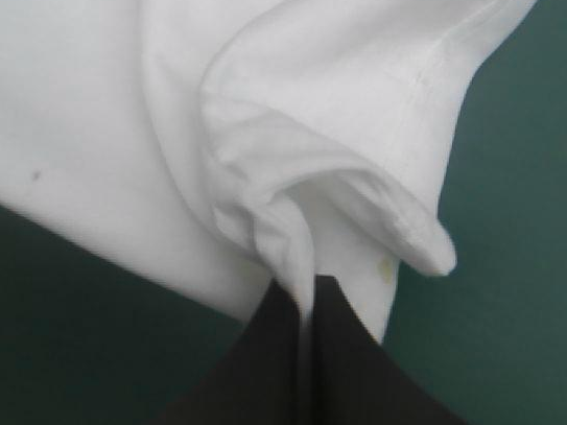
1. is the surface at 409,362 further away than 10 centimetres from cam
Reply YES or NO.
YES
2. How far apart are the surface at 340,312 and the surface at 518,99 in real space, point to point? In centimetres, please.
13.6 centimetres
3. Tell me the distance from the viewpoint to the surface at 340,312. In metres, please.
0.100 metres
